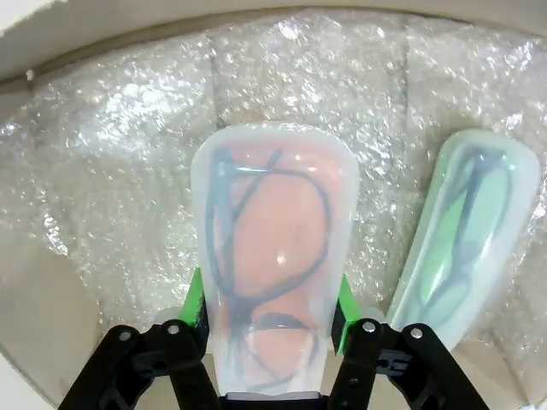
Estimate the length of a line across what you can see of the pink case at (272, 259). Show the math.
Actual size ~ 5.7 cm
Edge pixels: (199, 259), (344, 259)
Apparent size = 344 - 199 = 145 px
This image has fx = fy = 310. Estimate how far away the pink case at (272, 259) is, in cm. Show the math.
Depth = focal length * actual size / apparent size = 310 * 5.7 / 145 = 12.2 cm
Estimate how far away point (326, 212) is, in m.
0.11
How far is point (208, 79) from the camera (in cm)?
13.5
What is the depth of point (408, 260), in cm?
17.0
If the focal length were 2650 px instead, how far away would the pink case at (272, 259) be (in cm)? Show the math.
Depth = focal length * actual size / apparent size = 2650 * 5.7 / 145 = 104.2 cm
